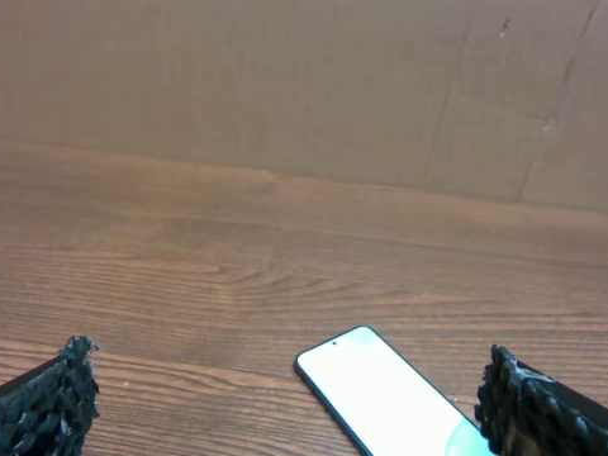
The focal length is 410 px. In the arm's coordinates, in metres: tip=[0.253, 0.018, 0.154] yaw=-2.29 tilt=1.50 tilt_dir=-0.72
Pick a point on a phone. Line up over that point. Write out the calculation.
Phone: at (398, 418)
Going straight down, the gripper lands: below the picture
Error right in the picture ≈ 0.088 m
Error up in the picture ≈ 0.106 m
Picture right, in the arm's axes = (cos(yaw), sin(yaw)) = (cos(-2.29), sin(-2.29)) = (-0.659, -0.752)
Picture up, in the arm's axes = (-sin(yaw), cos(yaw)) = (0.752, -0.659)
Move = error right × picture right + error up × picture up = 0.088 × (-0.659, -0.752) + 0.106 × (0.752, -0.659) = (0.022, -0.136) m
Goal = tip + move = (0.253, 0.018) + (0.022, -0.136) = (0.275, -0.118) m
Length of the move = √(0.022² + (-0.136)²) = 0.138 m
Already lined up (within 0.02 m)? 0.138 ≥ 0.02, so no
